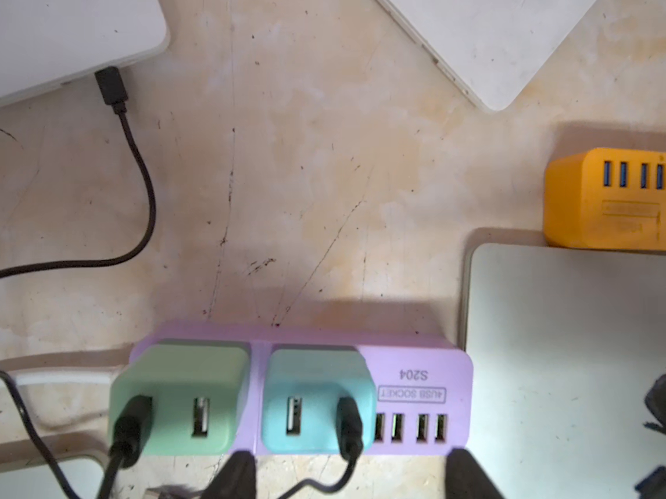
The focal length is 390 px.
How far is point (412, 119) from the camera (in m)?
0.22
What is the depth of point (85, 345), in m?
0.20
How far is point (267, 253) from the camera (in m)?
0.21
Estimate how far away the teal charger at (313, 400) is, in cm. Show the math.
Physical size ≈ 3.9 cm
Edge pixels: (263, 400), (376, 400)
Size in the image = 376 - 263 = 113 px
Distance from the camera = focal length * physical size / size in the image = 390 * 3.9 / 113 = 13.5 cm
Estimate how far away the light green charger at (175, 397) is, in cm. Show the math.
Physical size ≈ 4.1 cm
Edge pixels: (110, 395), (243, 400)
Size in the image = sqrt((243 - 110)^2 + (400 - 395)^2) = 133 px
Distance from the camera = focal length * physical size / size in the image = 390 * 4.1 / 133 = 12.0 cm
